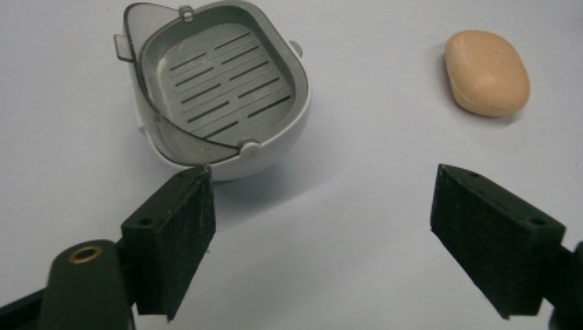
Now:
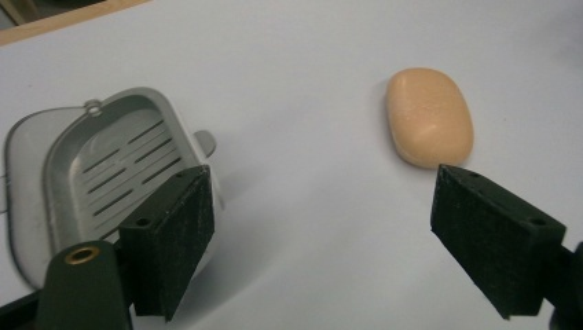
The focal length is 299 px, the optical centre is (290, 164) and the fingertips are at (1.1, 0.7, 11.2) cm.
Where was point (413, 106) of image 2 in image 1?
[475, 57]
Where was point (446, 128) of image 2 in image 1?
[504, 78]
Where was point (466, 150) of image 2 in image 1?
[523, 99]
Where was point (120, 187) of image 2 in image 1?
[208, 82]
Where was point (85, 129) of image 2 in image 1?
[174, 34]
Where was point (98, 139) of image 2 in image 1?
[185, 44]
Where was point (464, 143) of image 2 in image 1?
[521, 93]
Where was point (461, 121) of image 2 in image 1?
[519, 74]
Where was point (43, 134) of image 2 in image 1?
[143, 25]
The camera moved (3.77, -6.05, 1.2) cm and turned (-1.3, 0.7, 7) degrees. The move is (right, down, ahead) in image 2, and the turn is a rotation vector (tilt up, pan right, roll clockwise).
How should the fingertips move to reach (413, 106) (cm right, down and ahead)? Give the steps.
Same point in image 1: (475, 57)
Lens distortion: small
With the camera's turn undone = (475, 57) rotated by (1.3, -0.7, -7) degrees = (457, 28)
Shift in y = 28 − 106 = -78 px
Pixels from centre = 28 − 164 = -136 px
Depth = (focal length × move down − pixels from centre × move ahead) / shift = (299 × (-6.05) − (-136) × 1.2) / (-78) = (-1808.95 − (-163.2)) / (-78) = -1645.75 / (-78) = 21.1 cm
Right of the camera = (x − centre x) × depth / focal length = (413 − 290) × 21.1 / 299 = 8.7 cm
Down from the camera = (y − centre y) × depth / focal length = (106 − 164) × 21.1 / 299 = -4.1 cm
Offset = (right, down, depth) − fingertips = (8.7, -4.1, 21.1) − (1.1, 0.7, 11.2) = (7.6, -4.8, 9.9) cm
Between the fingers? no
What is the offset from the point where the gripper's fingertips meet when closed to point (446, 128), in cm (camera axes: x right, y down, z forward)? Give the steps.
Same point in image 1: (504, 78)
Lens distortion: small
With the camera's turn undone = (504, 78) rotated by (1.3, -0.7, -7) degrees = (488, 46)
Shift in y = 46 − 128 = -82 px
Pixels from centre = 46 − 164 = -118 px
Depth = (focal length × move down − pixels from centre × move ahead) / shift = (299 × (-6.05) − (-118) × 1.2) / (-82) = (-1808.95 − (-141.6)) / (-82) = -1667.35 / (-82) = 20.3 cm
Right of the camera = (x − centre x) × depth / focal length = (446 − 290) × 20.3 / 299 = 10.6 cm
Down from the camera = (y − centre y) × depth / focal length = (128 − 164) × 20.3 / 299 = -2.4 cm
Offset = (right, down, depth) − fingertips = (10.6, -2.4, 20.3) − (1.1, 0.7, 11.2) = (9.5, -3.1, 9.1) cm
Between the fingers? no
